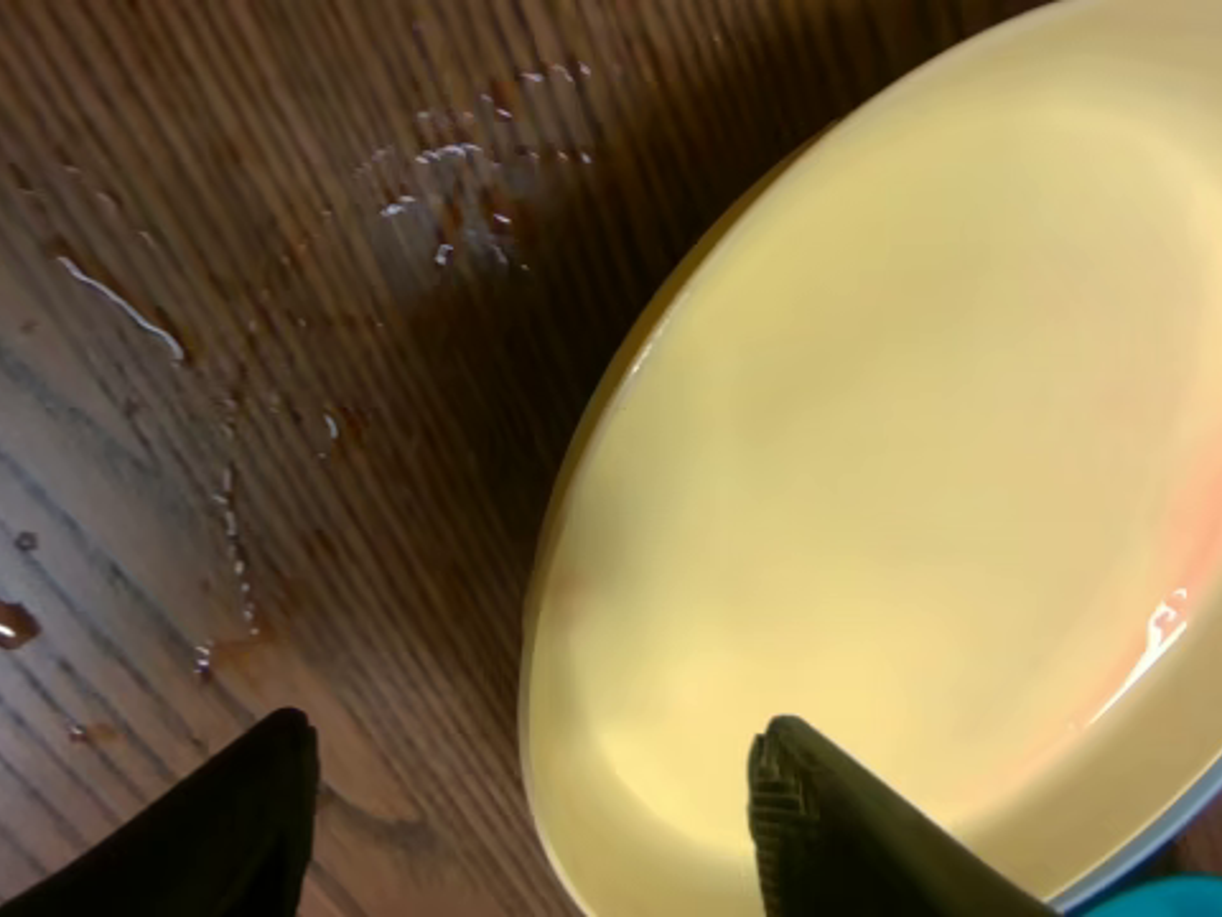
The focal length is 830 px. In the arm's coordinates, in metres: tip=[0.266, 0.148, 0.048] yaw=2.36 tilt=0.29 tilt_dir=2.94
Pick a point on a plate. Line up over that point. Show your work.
Plate: at (950, 505)
Going straight down, the gripper lands at: (452, 553)
Offset right in the picture: about 0.098 m
Offset up in the picture: about 0.005 m
Picture right, in the arm's axes = (cos(yaw), sin(yaw)) = (cos(2.36), sin(2.36)) = (-0.710, 0.704)
Picture up, in the arm's axes = (-sin(yaw), cos(yaw)) = (-0.704, -0.710)
Move = offset right * picture right + offset up * picture up = 0.098 * (-0.710, 0.704) + 0.005 * (-0.704, -0.710) = (-0.073, 0.065) m
Goal = tip + move = (0.266, 0.148) + (-0.073, 0.065) = (0.193, 0.213) m
Length of the move = sqrt((-0.073)^2 + 0.065^2) = 0.098 m
Lined up already (within 0.02 m)? 0.098 >= 0.02, so no
